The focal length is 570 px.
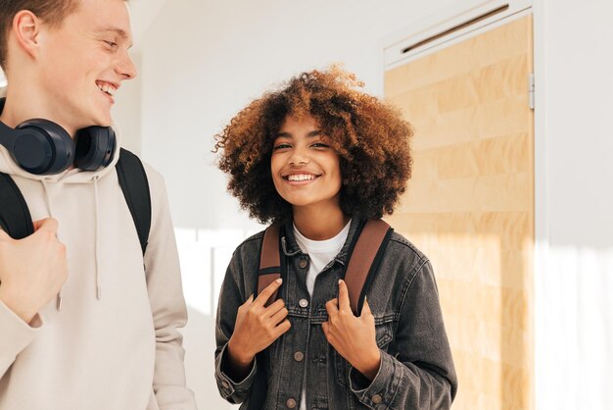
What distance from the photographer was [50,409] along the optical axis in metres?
0.98

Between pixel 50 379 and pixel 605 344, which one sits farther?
pixel 605 344

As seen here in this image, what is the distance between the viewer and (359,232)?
1.45 meters

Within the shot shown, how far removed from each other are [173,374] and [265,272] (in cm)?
35

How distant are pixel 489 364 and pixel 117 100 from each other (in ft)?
22.8

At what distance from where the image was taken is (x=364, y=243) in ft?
4.61

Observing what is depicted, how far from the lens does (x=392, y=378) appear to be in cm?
126

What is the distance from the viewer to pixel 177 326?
128 cm

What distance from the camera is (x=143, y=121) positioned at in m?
7.56

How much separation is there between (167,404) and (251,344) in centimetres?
24

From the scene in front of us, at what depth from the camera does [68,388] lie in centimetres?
101

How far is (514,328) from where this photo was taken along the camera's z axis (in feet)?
7.03

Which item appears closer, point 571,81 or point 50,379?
point 50,379

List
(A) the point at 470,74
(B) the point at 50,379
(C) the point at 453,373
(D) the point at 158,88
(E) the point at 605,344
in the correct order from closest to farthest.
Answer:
(B) the point at 50,379
(C) the point at 453,373
(E) the point at 605,344
(A) the point at 470,74
(D) the point at 158,88

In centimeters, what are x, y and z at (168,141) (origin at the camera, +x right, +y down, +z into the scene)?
(-155, -71, 648)

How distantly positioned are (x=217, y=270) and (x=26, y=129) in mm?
3906

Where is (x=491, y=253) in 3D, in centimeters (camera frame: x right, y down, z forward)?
(73, 19, 226)

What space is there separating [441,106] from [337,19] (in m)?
1.04

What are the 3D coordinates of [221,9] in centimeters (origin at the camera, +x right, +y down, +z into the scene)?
(-74, -170, 501)

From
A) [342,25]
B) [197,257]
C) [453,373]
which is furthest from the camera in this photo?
[197,257]

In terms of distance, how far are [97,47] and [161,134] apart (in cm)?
585

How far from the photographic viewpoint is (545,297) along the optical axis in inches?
78.8
